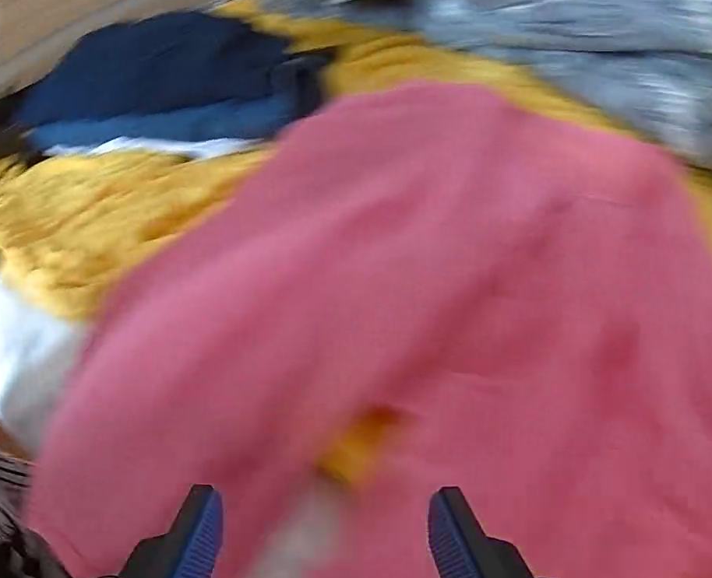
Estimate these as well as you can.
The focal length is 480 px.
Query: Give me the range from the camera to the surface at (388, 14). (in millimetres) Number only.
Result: 700
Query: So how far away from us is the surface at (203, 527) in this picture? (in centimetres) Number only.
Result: 8.9
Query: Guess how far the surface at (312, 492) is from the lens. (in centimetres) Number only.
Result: 21.9
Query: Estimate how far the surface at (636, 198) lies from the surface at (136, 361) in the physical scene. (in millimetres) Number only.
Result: 414
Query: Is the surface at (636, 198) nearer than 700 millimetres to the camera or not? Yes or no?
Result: yes
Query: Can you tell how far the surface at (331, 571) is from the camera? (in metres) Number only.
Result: 0.175
